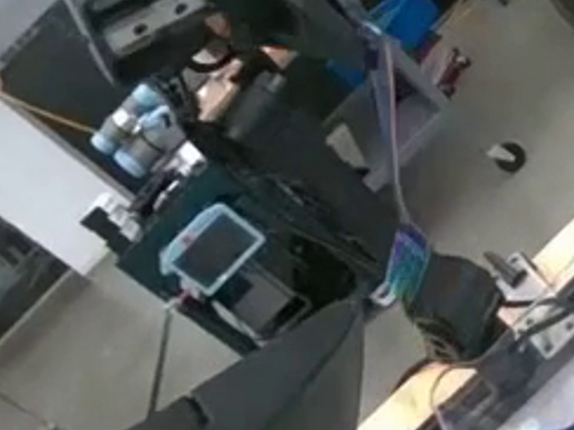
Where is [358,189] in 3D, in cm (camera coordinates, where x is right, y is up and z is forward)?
(6.4, 2.2, 65.6)

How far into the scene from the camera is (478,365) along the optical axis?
741mm

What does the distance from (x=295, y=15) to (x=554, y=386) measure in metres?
0.522

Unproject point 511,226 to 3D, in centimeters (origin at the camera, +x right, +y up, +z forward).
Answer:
(79.6, -4.3, 260.5)

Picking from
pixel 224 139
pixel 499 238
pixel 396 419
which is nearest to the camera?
pixel 224 139

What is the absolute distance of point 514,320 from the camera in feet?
2.565

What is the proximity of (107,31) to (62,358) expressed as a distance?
18.032ft

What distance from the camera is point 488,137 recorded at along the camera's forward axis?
325.2 centimetres

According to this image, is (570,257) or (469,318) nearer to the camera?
(469,318)

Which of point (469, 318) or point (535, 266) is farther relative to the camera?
point (535, 266)

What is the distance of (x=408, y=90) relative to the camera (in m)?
3.112

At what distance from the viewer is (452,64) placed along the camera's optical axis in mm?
3745

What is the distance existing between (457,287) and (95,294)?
526.2cm

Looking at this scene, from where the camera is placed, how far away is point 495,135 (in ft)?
10.525

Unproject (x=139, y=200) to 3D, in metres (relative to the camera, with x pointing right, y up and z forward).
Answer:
(-0.498, 0.052, 2.868)

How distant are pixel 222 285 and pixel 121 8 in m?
2.620

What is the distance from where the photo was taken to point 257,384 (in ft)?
0.261

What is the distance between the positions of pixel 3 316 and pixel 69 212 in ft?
2.450

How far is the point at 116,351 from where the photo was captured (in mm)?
4996

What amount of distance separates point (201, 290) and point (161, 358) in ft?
5.268

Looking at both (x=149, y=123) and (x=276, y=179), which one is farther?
(x=149, y=123)

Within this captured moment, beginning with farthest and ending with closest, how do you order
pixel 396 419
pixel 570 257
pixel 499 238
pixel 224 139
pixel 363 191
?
pixel 499 238 > pixel 396 419 > pixel 570 257 > pixel 363 191 > pixel 224 139

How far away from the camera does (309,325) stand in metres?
0.097
